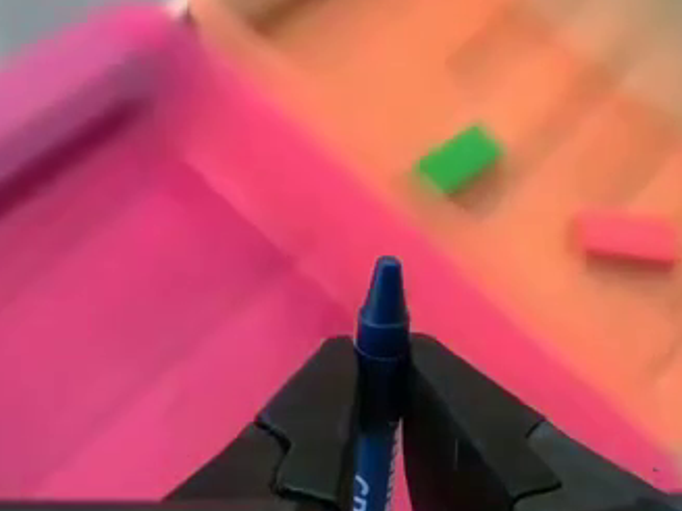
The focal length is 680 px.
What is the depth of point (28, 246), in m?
0.263
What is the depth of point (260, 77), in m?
0.233
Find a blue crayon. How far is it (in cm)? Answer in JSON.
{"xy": [381, 318], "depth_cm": 9.6}
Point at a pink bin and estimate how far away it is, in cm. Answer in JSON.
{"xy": [32, 312], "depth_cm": 25.3}
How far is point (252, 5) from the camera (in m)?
0.304
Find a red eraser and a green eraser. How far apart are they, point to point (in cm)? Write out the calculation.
Red eraser: at (626, 241), depth ≈ 29.5 cm
Green eraser: at (456, 158), depth ≈ 30.0 cm
Difference in the image plane ≈ 8.3 cm
Depth difference = 30.0 − 29.5 = 0.5 cm
Straight-line distance = √(difference in the image plane² + depth difference²) = √(8.3² + 0.5²) = 8.3 cm
